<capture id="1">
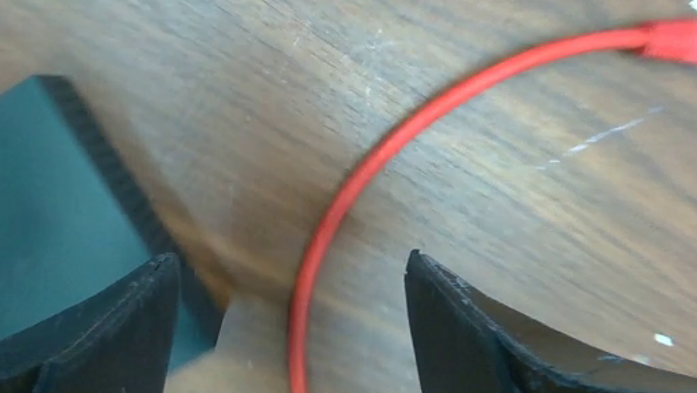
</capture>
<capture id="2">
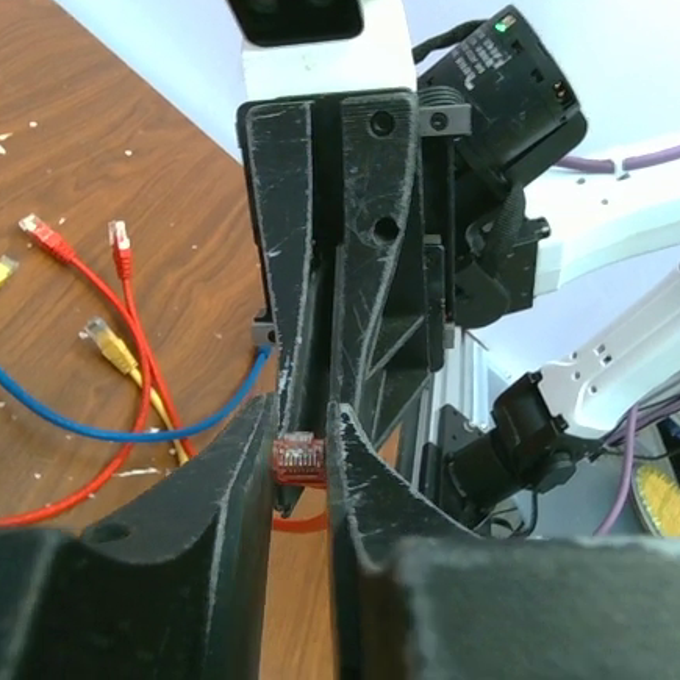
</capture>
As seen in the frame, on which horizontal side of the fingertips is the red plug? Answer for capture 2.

left

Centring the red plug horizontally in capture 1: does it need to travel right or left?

left

